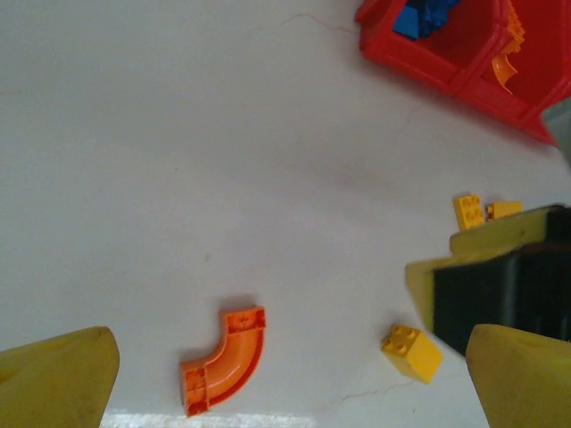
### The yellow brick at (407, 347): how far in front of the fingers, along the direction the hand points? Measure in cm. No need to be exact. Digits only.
16

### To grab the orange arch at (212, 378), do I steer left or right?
left

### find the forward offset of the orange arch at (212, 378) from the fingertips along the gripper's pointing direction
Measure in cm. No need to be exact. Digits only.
10

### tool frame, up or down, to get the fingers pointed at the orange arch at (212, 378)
down

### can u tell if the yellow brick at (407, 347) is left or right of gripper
right

